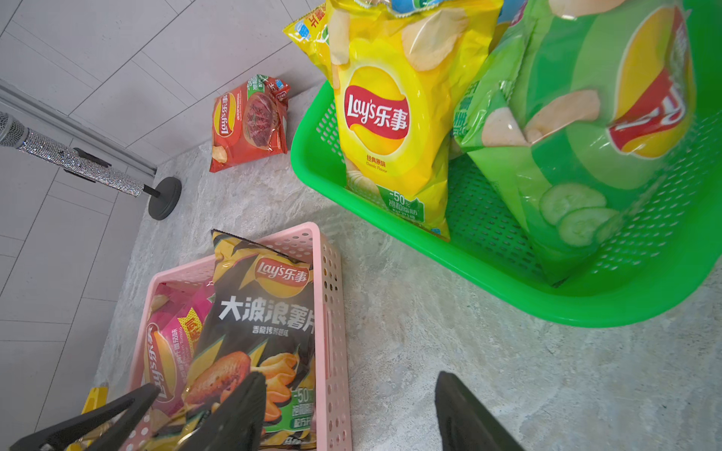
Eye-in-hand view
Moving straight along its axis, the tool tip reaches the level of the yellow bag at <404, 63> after 6.4 inches.
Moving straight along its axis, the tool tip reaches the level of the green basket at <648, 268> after 2.9 inches.
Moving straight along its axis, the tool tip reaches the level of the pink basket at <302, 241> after 9.4 inches.
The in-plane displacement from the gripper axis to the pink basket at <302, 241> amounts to 2.7 inches left and 2.7 inches down.
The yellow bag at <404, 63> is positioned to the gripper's right.
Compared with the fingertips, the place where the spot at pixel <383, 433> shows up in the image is lower.
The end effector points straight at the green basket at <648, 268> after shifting 7.3 inches right and 0.1 inches up.
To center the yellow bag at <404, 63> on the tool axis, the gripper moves 1.5 inches right and 4.4 inches up.
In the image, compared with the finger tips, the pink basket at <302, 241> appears higher.
